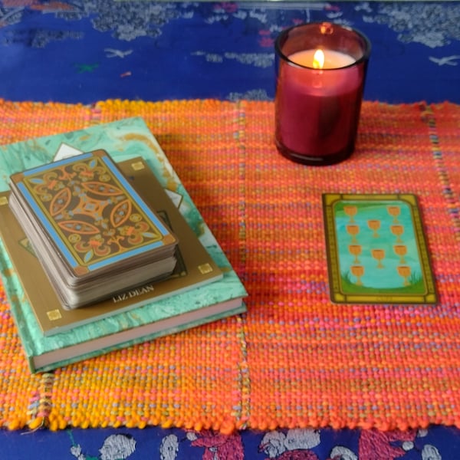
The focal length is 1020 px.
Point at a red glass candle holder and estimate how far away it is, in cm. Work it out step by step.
Pixel: (319, 91)
Opposite edges: (313, 163), (325, 22)
Span in pixels = √((325 - 313)² + (163 - 22)²) = 142 px
True span ≈ 10.7 cm
Distance from the camera = focal length × true span / span in pixels = 1020 × 10.7 / 142 = 76.9 cm
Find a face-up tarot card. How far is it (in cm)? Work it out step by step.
Pixel: (376, 250)
Opposite edges: (338, 193), (413, 303)
Span in pixels = √((413 - 338)² + (303 - 193)²) = 133 px
True span ≈ 9.4 cm
Distance from the camera = focal length × true span / span in pixels = 1020 × 9.4 / 133 = 72.1 cm
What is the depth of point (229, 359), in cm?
66.8
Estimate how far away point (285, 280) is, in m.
0.711
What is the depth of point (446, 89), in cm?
86.8
